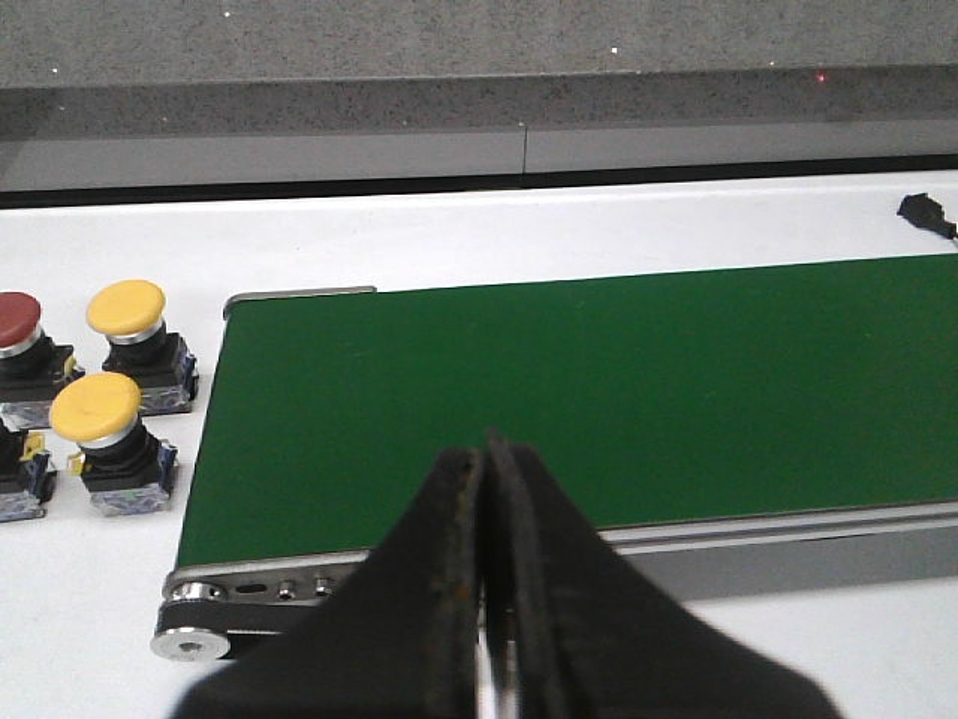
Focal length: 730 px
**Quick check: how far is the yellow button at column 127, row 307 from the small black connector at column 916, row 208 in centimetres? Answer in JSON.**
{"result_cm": 53.0}

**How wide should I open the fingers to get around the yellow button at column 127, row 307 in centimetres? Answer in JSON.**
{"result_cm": 3.6}

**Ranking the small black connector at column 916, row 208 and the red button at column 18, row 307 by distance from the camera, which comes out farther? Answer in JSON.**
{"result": "small black connector"}

